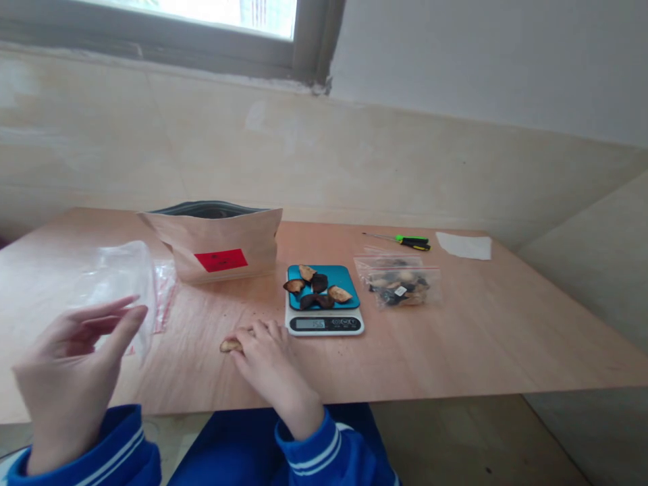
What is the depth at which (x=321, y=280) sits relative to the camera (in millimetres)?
407

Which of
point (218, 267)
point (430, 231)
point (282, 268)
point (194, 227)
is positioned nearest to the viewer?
point (194, 227)

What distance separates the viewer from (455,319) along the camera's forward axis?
0.437m

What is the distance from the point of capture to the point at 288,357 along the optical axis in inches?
10.43

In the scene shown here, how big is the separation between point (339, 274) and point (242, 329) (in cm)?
22.3

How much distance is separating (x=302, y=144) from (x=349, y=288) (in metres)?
0.408

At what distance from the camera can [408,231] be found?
0.709 m

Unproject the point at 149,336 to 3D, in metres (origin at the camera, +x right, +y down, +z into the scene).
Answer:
(-0.259, 0.186, 0.300)

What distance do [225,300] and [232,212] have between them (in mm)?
221

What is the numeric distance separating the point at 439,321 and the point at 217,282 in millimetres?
437

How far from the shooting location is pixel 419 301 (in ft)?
1.416

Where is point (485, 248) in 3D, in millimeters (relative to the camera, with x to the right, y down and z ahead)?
(468, 23, 666)

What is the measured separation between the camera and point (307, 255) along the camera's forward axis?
1.720 ft

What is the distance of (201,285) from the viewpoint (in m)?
0.390

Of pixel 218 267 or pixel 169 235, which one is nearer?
pixel 169 235

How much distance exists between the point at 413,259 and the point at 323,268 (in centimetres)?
22.2

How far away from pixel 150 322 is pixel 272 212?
29.7 centimetres

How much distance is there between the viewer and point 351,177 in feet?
1.799

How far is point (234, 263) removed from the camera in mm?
347

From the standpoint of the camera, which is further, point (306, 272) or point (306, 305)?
point (306, 272)

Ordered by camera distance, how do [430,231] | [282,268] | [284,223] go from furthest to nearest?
1. [430,231]
2. [284,223]
3. [282,268]

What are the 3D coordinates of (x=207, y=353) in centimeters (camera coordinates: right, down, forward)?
(-17.0, 21.4, 29.9)

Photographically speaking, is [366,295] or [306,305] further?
[366,295]
